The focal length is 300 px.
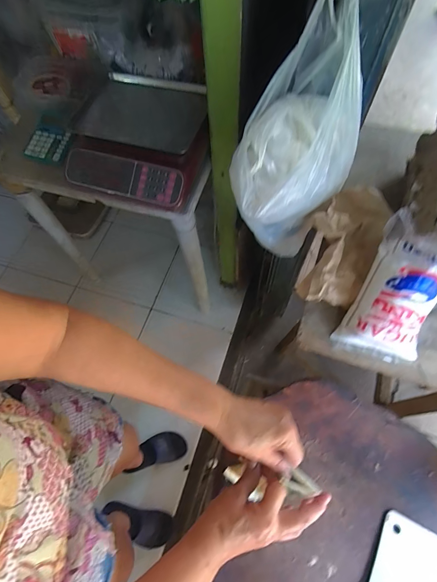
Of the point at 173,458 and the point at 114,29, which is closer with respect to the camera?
the point at 114,29

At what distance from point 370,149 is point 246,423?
2.246ft

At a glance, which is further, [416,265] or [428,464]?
[428,464]

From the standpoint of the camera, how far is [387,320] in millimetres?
439

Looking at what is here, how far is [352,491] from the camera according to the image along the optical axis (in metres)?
0.449

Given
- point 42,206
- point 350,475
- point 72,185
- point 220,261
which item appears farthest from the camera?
point 220,261

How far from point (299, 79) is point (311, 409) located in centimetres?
52.9

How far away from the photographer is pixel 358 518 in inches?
17.08

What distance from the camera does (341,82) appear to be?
434 mm

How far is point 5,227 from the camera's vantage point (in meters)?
1.658

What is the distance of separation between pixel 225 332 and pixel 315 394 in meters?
0.858

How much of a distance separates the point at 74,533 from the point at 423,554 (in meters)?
0.477

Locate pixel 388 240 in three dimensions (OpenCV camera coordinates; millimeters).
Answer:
(246, -72, 445)

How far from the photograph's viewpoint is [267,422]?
1.184 ft

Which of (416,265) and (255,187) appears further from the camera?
(255,187)

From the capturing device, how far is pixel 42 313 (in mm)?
307

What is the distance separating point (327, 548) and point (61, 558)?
359 millimetres

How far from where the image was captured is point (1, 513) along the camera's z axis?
20.9 centimetres

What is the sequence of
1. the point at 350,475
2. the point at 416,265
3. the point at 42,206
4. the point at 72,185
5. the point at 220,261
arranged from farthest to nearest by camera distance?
the point at 220,261 > the point at 42,206 > the point at 72,185 > the point at 350,475 > the point at 416,265

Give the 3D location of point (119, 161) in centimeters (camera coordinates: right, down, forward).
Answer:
(-23.4, -30.4, 74.1)

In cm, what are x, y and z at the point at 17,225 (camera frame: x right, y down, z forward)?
(-108.9, -34.8, 167.9)

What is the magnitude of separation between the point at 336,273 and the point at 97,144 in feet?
2.044

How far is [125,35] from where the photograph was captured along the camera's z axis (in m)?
0.871
